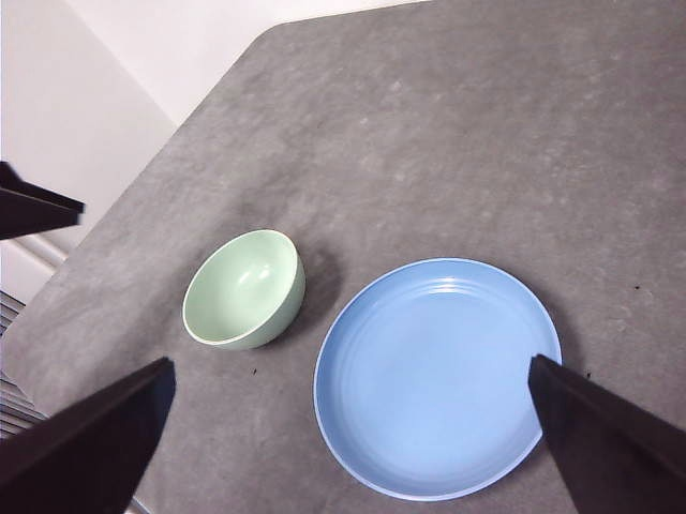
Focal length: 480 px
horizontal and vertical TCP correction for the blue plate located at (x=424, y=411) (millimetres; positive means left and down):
-58, +182
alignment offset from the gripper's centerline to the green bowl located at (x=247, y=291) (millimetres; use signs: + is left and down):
+120, +168
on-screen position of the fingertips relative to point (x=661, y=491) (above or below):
above
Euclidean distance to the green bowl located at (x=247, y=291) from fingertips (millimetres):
449
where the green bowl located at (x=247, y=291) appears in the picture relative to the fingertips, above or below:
above
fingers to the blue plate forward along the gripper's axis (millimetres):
208
